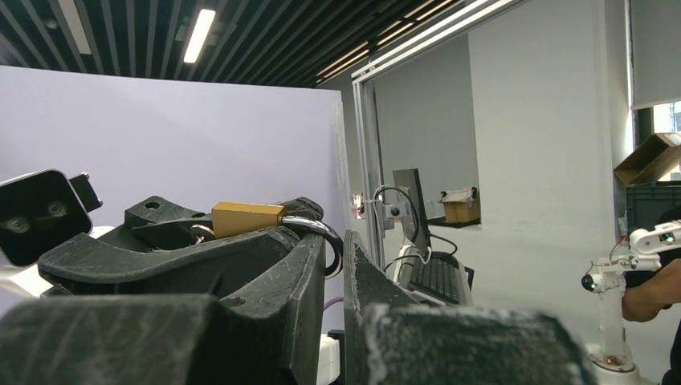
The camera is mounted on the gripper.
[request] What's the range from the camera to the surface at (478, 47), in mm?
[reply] Roughly 2581 millimetres
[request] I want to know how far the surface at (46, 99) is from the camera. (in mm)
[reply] Roughly 635 millimetres
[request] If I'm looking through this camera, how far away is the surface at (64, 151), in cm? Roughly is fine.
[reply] Roughly 65 centimetres
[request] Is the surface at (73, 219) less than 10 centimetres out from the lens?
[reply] No
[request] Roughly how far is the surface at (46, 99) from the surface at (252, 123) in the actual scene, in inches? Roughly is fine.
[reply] Roughly 15 inches
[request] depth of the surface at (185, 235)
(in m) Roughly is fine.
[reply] Roughly 0.16 metres
